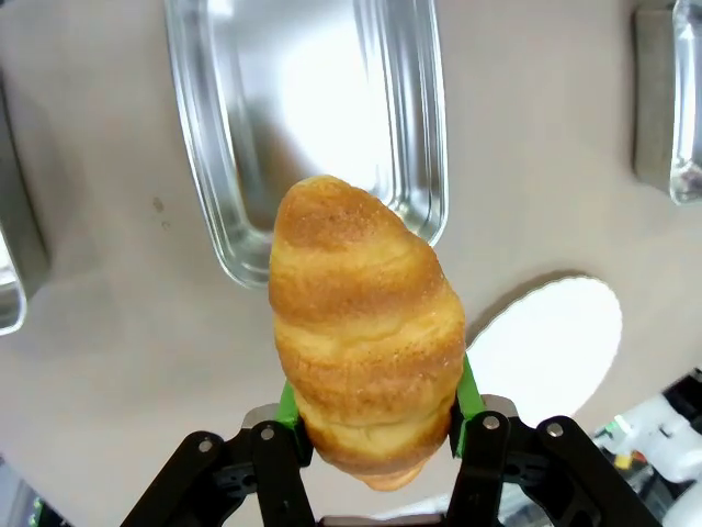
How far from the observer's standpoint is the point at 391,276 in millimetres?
95

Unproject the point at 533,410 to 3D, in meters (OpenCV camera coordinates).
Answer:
(0.204, 0.157, 0.394)

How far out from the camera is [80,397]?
0.281 m

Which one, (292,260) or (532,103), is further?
(532,103)

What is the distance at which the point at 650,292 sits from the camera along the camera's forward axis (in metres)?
0.379

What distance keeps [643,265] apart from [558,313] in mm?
137

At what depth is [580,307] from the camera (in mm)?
338

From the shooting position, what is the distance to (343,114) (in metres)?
0.232

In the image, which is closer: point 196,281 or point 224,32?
point 224,32

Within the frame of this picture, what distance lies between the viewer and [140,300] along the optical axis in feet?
0.844

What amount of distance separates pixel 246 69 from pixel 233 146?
0.155ft

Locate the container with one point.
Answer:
[208,165]

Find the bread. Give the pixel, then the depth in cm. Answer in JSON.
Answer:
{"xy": [362, 329], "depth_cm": 9.7}

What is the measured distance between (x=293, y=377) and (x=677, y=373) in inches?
27.84

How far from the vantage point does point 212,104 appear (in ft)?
0.680

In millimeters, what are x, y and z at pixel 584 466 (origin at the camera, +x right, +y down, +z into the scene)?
(58, 49, 79)

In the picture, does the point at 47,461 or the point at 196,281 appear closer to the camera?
the point at 196,281

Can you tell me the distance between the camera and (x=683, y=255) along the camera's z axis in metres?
0.370

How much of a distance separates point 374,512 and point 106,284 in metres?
0.405
